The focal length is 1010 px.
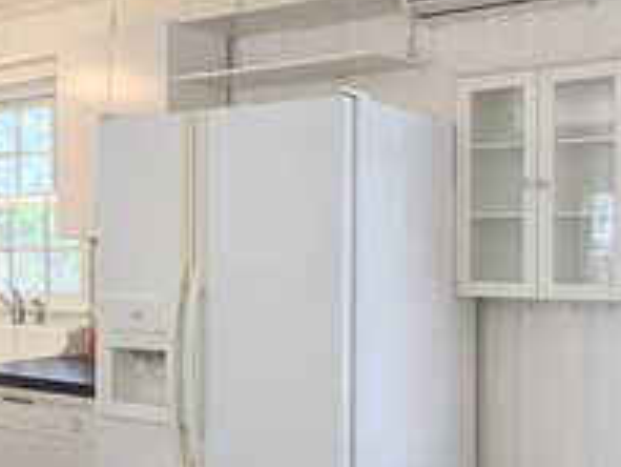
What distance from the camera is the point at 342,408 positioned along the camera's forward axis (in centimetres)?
268

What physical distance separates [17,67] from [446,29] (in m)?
2.14

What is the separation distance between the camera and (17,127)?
15.7 feet

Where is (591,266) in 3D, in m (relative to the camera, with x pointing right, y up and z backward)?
(0.80, -0.10, -2.86)

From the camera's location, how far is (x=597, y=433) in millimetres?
2929

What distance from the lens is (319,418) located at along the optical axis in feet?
8.89

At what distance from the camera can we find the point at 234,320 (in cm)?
288

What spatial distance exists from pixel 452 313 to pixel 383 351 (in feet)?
1.23

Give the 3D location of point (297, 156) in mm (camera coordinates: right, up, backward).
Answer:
(-31, 207, -2774)

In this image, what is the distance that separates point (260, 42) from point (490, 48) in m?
1.03

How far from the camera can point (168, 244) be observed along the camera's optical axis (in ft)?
9.97

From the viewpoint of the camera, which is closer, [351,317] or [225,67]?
[351,317]

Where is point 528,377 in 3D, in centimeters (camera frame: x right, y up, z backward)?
(67, -44, -307)

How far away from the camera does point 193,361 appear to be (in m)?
2.95

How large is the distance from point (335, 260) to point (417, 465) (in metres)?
0.69

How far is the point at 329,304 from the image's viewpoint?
270cm

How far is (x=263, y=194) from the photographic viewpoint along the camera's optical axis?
2.83 meters

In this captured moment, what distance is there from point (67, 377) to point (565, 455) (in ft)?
5.70

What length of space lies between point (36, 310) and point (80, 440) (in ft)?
4.06
